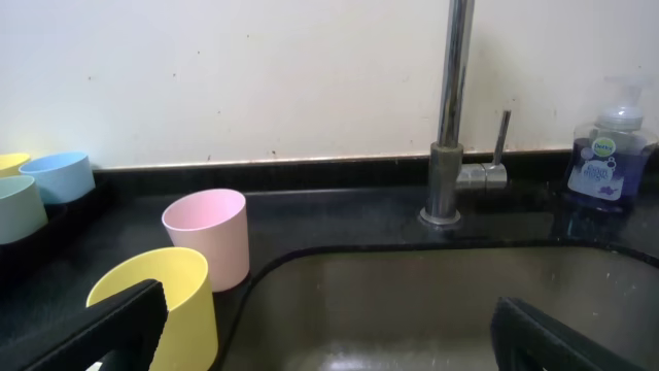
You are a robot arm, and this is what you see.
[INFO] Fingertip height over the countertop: 17.1cm
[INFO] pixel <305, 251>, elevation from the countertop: 0.0cm
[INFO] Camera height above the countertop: 24.3cm
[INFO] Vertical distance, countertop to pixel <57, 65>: 20.0cm
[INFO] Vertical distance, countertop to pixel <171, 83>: 16.7cm
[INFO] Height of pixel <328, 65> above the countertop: 18.1cm
